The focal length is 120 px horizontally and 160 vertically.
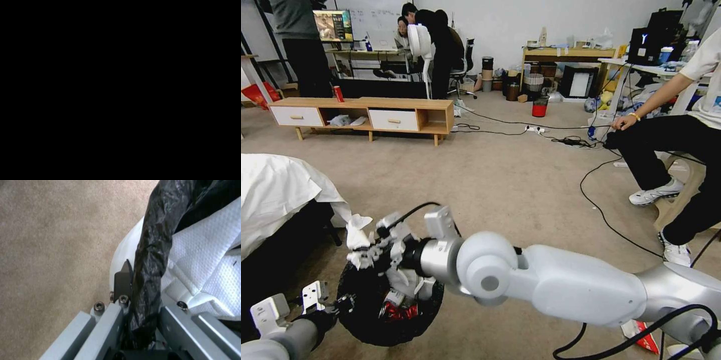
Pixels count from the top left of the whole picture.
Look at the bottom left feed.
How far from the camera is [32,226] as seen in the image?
1.474 feet

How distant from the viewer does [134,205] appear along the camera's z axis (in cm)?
70.2

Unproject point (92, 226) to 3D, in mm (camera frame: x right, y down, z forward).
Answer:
(-122, -144, 547)

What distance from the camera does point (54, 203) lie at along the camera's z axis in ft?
1.66

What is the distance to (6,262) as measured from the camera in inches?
15.36

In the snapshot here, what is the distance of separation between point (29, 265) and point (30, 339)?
0.577 ft

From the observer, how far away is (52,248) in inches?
17.93

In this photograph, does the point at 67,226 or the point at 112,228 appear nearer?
the point at 67,226

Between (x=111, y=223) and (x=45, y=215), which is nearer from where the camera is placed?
(x=45, y=215)

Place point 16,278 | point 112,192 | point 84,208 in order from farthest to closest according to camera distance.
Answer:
1. point 112,192
2. point 84,208
3. point 16,278

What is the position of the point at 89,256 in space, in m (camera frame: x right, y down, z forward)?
(-0.127, -0.041, 0.504)

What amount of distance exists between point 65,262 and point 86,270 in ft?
0.26

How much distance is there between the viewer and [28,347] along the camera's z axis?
14.00 inches

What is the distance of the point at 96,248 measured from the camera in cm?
52.6

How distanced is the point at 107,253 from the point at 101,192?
0.26 m

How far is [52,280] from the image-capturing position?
1.401ft

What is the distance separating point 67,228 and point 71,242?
54mm
